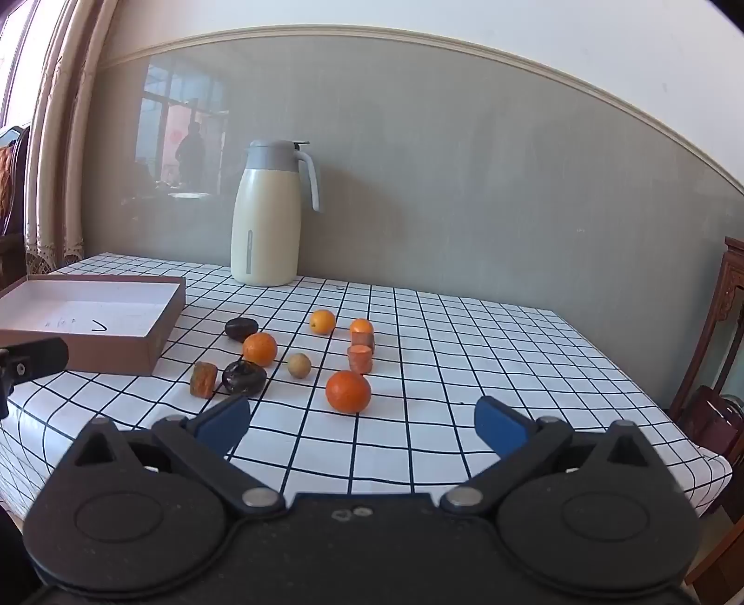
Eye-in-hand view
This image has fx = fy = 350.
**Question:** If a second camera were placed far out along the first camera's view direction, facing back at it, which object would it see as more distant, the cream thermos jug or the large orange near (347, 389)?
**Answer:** The large orange.

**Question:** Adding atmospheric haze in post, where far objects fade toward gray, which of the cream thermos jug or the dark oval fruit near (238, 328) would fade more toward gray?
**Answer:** The cream thermos jug.

